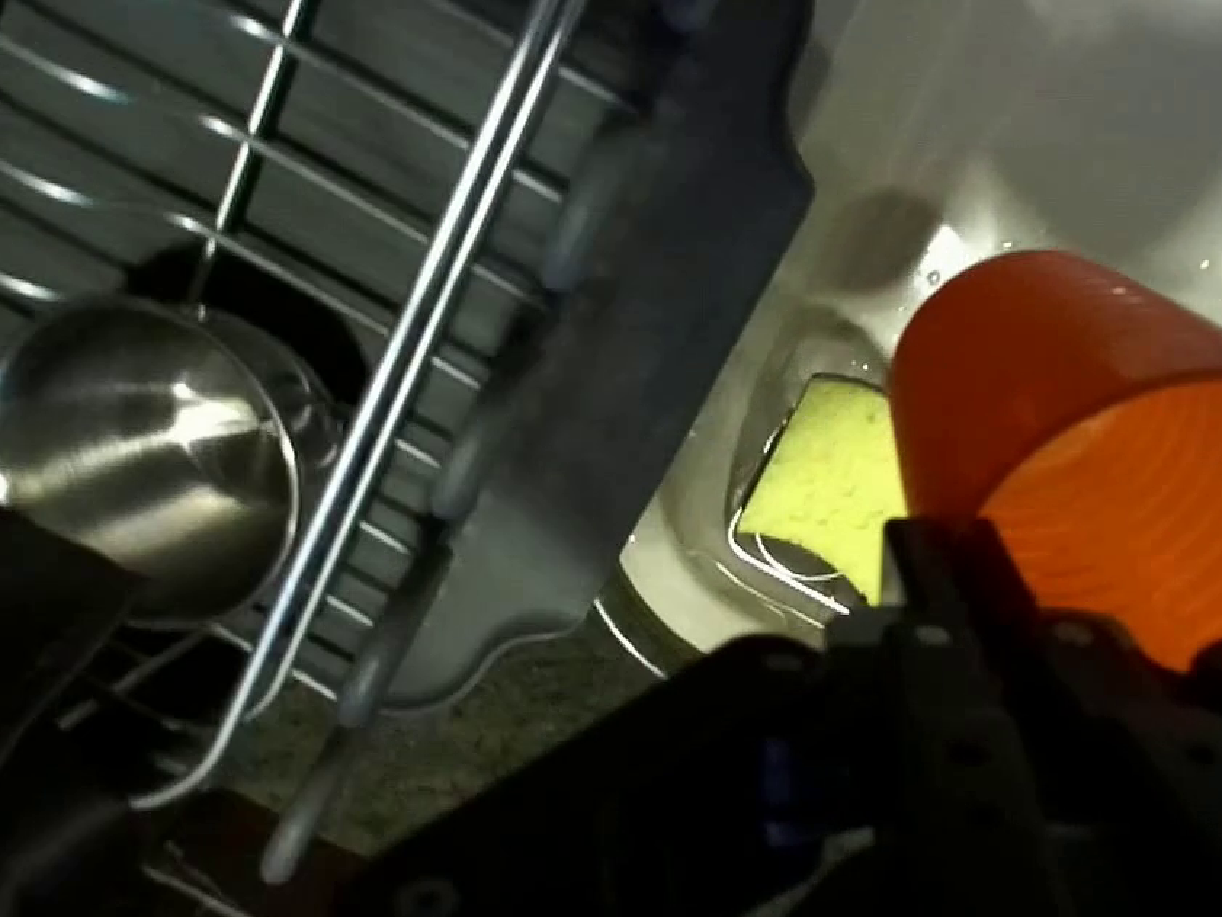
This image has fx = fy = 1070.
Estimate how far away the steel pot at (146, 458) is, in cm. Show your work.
True span ≈ 7.6 cm
Edges: (74, 541), (259, 330)
Span in the image = √((259 - 74)² + (541 - 330)²) = 281 px
Depth = focal length × true span / span in the image = 1070 × 7.6 / 281 = 28.9 cm
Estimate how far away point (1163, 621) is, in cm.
19.7
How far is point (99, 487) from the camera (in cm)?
28.7
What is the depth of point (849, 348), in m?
0.560
